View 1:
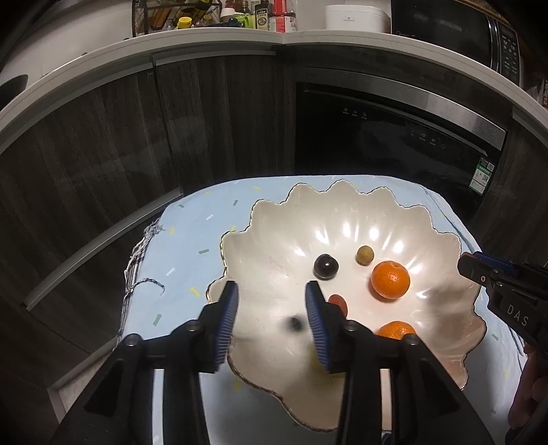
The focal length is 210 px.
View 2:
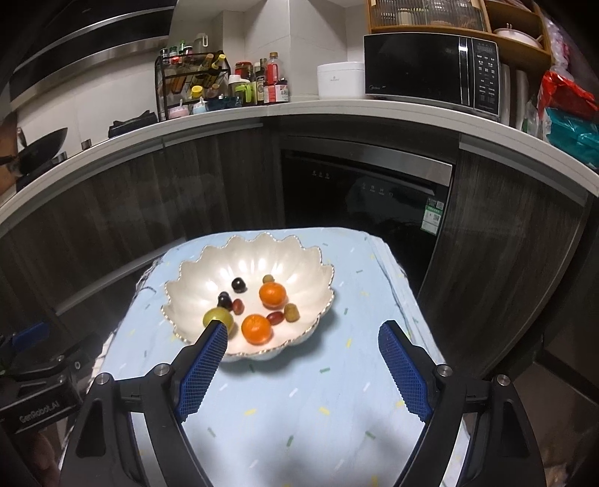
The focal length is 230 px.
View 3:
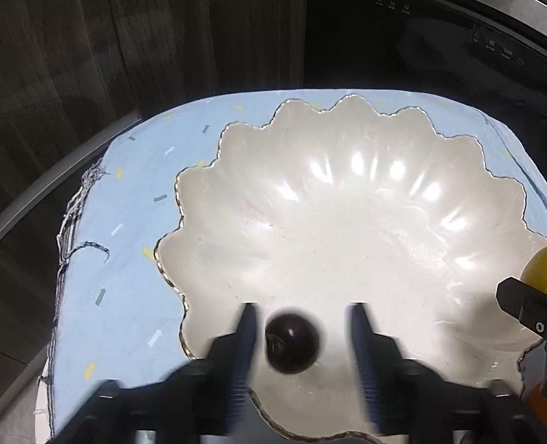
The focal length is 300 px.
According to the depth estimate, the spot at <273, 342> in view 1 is 0.17m from the camera.
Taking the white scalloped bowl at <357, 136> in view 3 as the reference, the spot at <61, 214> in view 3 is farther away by 0.19m.
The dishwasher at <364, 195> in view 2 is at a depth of 0.60m.
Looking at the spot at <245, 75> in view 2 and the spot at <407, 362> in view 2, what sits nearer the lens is the spot at <407, 362> in view 2.
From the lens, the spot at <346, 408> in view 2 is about 0.24m away.
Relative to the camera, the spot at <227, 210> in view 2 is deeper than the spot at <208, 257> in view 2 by 0.35m.
